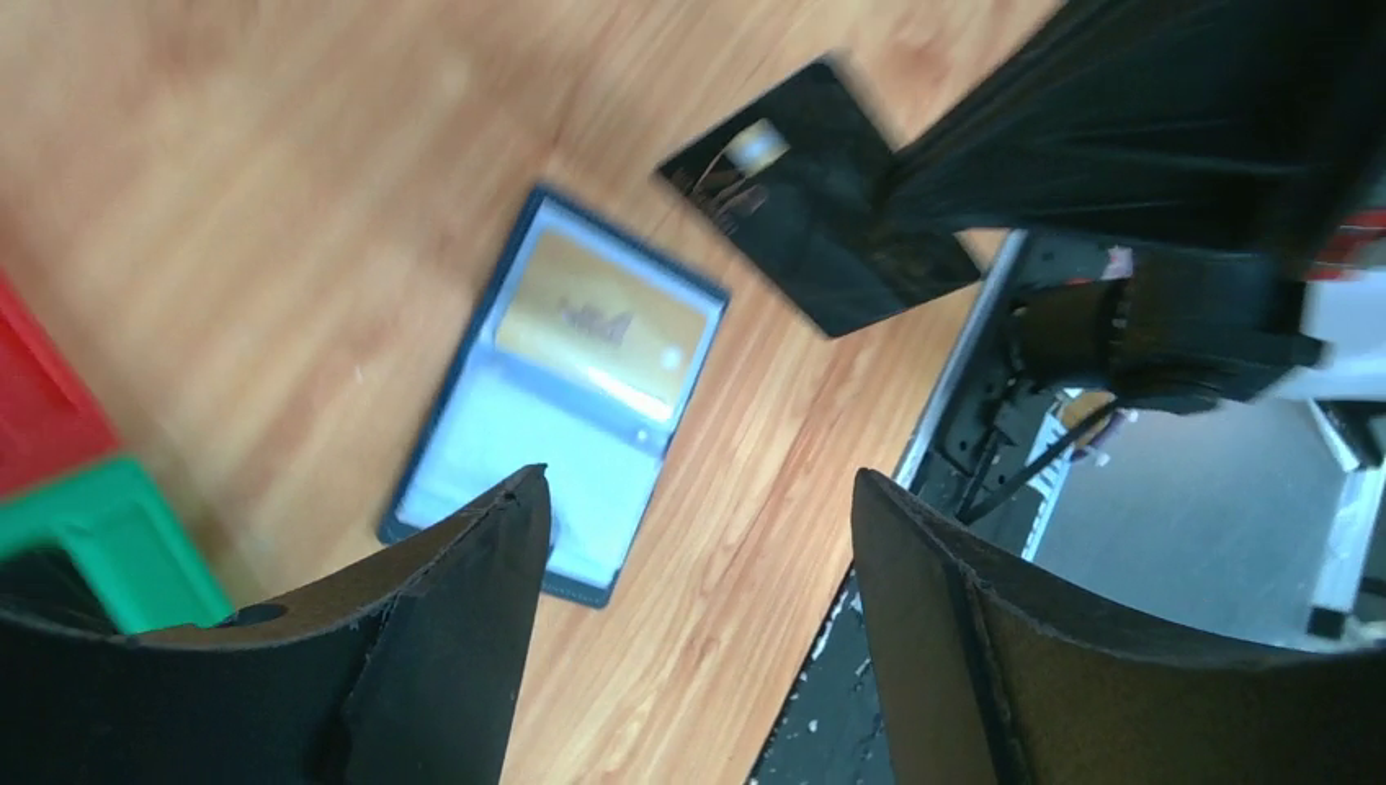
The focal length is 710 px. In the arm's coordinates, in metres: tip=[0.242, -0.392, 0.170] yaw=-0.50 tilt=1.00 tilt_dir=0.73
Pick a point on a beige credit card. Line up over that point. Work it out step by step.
Beige credit card: at (594, 322)
Going straight down, the gripper lands at: (522, 448)
Offset right in the image ≈ 0.030 m
Offset up in the image ≈ 0.053 m
Image right, in the arm's axes = (cos(yaw), sin(yaw)) = (cos(-0.50), sin(-0.50)) = (0.878, -0.479)
Image up, in the arm's axes = (-sin(yaw), cos(yaw)) = (0.479, 0.878)
Move = offset right × image right + offset up × image up = 0.030 × (0.878, -0.479) + 0.053 × (0.479, 0.878) = (0.052, 0.032) m
Goal = tip + move = (0.242, -0.392) + (0.052, 0.032) = (0.294, -0.360) m
Distance to move = √(0.052² + 0.032²) = 0.061 m
Lined up before moving (within 0.02 m)? 0.061 ≥ 0.02, so no
